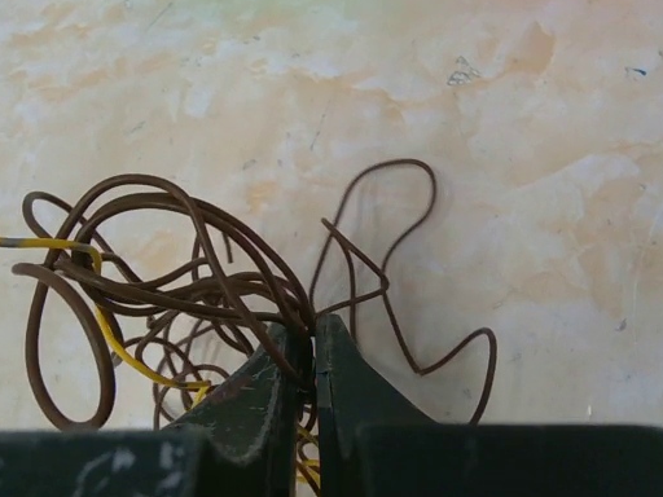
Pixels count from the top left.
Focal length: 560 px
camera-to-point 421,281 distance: 0.19 m
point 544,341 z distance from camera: 0.17 m
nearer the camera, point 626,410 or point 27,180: point 626,410
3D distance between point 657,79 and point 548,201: 0.05 m
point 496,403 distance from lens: 0.17 m
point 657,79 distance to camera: 0.18 m
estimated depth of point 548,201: 0.18 m
